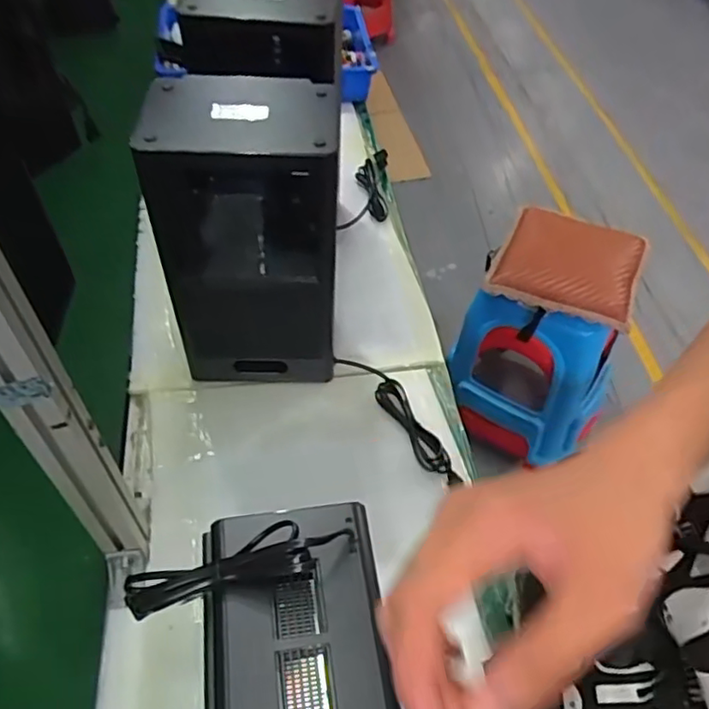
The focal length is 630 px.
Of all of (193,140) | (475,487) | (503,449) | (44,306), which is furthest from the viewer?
(503,449)

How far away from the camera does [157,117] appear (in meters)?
0.622

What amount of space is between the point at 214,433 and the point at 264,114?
392mm

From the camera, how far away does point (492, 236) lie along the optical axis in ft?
7.718

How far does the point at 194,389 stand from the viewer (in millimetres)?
848

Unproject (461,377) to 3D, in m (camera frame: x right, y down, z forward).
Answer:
(0.265, 0.056, 1.549)

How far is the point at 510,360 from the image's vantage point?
178.3 centimetres

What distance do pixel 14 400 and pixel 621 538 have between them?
16.51 inches

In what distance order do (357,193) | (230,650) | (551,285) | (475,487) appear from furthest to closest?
(551,285) > (357,193) > (230,650) > (475,487)

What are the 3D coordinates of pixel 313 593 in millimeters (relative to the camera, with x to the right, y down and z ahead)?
(-32, 186, 485)

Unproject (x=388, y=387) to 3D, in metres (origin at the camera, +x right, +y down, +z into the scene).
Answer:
(0.046, 0.045, 0.852)

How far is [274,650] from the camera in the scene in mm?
461

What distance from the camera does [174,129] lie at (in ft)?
1.989

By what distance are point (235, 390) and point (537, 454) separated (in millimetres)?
916

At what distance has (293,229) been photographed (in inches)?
26.28

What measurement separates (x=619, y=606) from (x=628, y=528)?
0.094 feet

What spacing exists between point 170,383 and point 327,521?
1.316 feet

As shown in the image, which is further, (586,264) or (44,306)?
(586,264)

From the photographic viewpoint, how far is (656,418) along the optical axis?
0.283 meters

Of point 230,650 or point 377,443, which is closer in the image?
point 230,650

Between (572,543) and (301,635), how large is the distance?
0.310 metres

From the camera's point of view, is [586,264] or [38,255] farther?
[586,264]

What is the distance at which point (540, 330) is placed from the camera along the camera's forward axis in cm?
131.7
